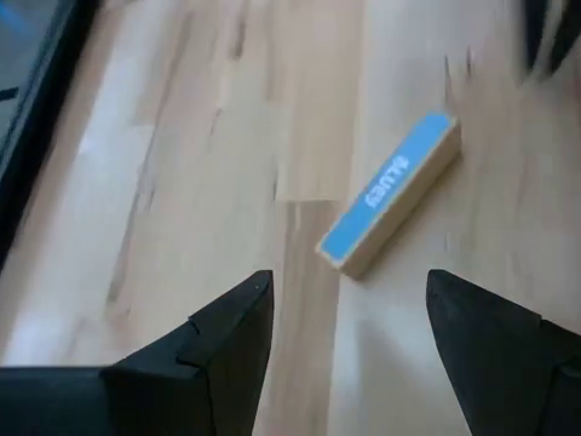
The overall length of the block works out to seventy-six millimetres.
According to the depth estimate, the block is one hundred fifty-five millimetres from the camera.
